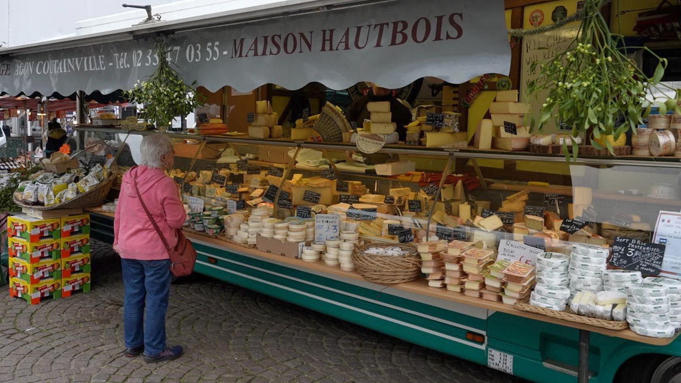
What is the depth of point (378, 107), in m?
4.895
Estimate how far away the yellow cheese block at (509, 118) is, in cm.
419.1
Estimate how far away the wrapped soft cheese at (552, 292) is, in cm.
316.2
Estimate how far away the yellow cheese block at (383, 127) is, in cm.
484.0
